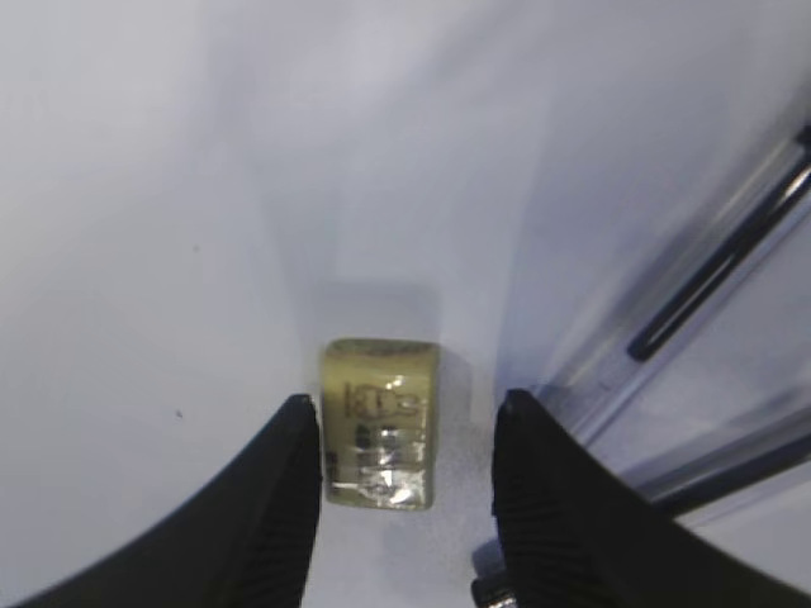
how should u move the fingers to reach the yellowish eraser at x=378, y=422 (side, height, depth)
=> 5 millimetres left; 0 millimetres down; 3 millimetres back
